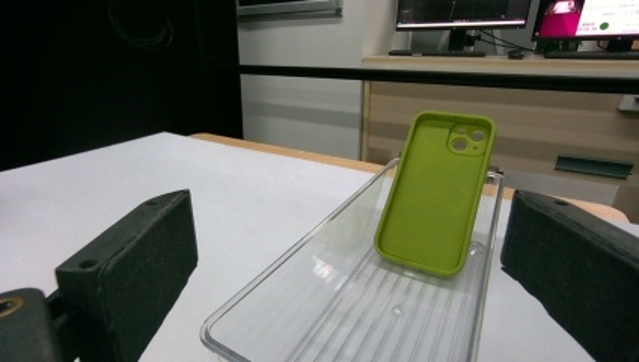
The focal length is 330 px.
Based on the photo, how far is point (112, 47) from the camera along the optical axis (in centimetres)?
133.6

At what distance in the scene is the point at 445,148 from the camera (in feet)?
1.01

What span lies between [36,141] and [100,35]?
47.7 cm

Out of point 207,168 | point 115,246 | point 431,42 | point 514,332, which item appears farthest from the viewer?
point 431,42

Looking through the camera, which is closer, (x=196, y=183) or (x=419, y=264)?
(x=419, y=264)

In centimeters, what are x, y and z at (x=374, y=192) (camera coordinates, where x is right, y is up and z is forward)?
(4.8, -1.0, 28.4)

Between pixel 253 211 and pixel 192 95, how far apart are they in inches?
58.23

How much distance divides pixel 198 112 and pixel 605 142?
1.70 meters

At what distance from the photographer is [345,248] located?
0.25 metres

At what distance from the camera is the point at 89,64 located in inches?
50.36

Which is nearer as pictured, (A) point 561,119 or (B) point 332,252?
(B) point 332,252

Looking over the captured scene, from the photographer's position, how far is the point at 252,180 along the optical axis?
1.533 ft

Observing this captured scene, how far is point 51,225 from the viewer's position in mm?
350

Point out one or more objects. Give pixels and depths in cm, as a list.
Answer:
- tray (332, 309): 23.4 cm
- case (437, 193): 29.3 cm

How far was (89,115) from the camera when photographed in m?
1.30

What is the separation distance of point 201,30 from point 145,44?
249mm

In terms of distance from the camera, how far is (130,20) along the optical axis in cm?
137.4

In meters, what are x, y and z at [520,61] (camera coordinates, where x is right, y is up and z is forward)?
(0.741, 0.437, 1.192)
